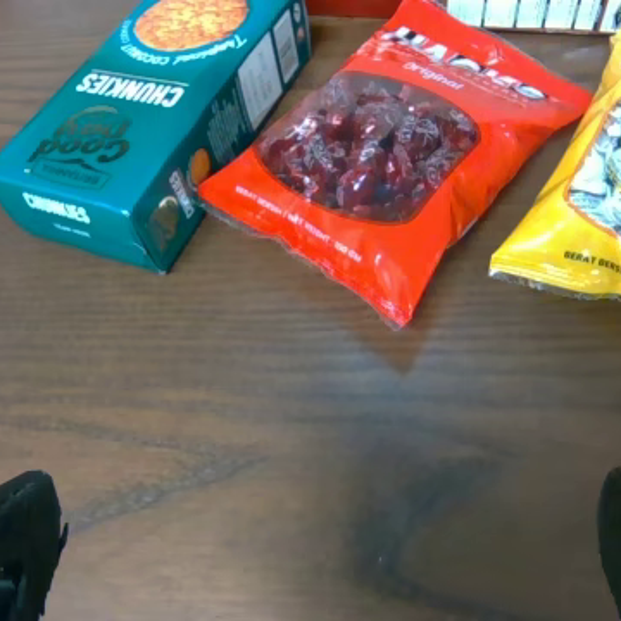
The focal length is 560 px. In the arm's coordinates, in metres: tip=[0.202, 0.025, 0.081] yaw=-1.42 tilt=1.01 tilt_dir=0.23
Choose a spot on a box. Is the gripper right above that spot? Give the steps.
Box: at (159, 111)
Going straight down, the gripper lands at: (358, 584)
Offset right in the image ≈ -0.075 m
Offset up in the image ≈ 0.173 m
Image right, in the arm's axes = (cos(yaw), sin(yaw)) = (cos(-1.42), sin(-1.42)) = (0.150, -0.989)
Image up, in the arm's axes = (-sin(yaw), cos(yaw)) = (0.989, 0.150)
Move = offset right × image right + offset up × image up = -0.075 × (0.150, -0.989) + 0.173 × (0.989, 0.150) = (0.160, 0.100) m
Goal = tip + move = (0.202, 0.025) + (0.160, 0.100) = (0.362, 0.125) m
Distance to move = √(0.160² + 0.100²) = 0.189 m
Lined up (within 0.02 m)? 0.189 ≥ 0.02, so no
